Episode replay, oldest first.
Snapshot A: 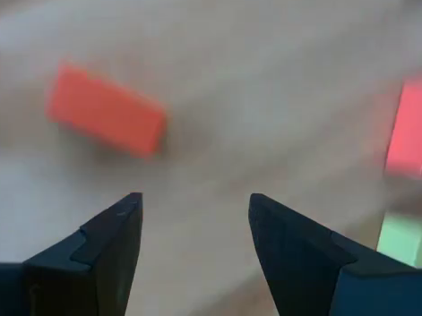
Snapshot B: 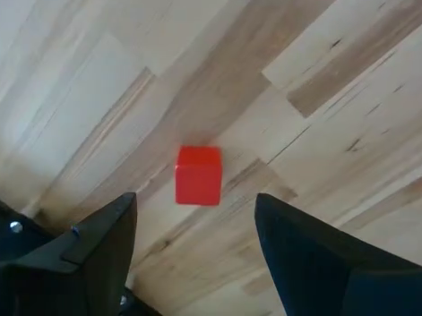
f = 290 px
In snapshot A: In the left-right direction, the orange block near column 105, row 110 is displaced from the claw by 0.048 metres to the left.
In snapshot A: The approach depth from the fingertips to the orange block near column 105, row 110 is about 0.060 metres.
